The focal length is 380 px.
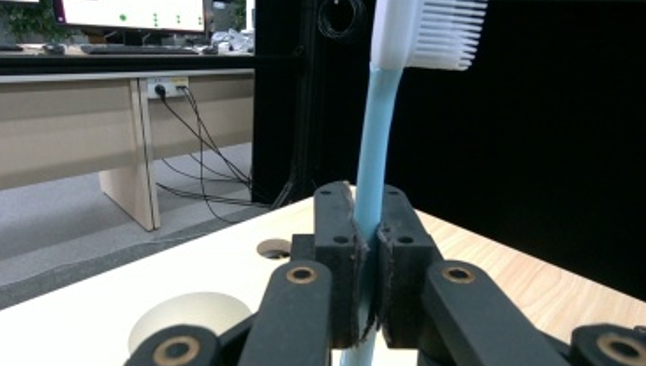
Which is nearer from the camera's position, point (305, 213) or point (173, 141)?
point (305, 213)

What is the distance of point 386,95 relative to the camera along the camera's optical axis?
3.17 inches

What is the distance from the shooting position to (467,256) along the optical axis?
0.498 m

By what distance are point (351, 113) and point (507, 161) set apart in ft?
1.767

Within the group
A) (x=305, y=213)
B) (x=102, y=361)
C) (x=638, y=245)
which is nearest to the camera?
(x=102, y=361)

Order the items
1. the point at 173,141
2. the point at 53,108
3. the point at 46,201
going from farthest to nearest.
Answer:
the point at 46,201 > the point at 173,141 > the point at 53,108

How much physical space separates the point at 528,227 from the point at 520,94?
0.353 meters

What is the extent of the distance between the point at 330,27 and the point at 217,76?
0.532m

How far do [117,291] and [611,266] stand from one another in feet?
3.437

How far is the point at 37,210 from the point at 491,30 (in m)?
1.880

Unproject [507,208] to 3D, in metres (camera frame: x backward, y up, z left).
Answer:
(-1.041, -0.070, -0.507)

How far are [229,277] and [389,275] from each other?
37.0cm

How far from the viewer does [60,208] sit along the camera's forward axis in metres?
1.683

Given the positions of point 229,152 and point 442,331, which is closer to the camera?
point 442,331

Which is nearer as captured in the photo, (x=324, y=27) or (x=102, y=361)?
(x=102, y=361)

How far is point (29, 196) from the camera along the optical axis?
1.759 meters

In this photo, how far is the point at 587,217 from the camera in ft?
3.014

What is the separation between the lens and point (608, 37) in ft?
2.720

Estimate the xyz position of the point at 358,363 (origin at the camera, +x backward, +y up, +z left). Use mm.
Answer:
(-90, -43, -8)

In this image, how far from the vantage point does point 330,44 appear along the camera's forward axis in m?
1.311

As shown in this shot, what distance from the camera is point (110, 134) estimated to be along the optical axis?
1337 mm

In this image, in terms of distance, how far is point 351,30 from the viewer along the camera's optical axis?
1.200 m

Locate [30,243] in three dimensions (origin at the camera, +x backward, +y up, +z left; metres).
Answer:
(-1.438, -0.230, 1.104)
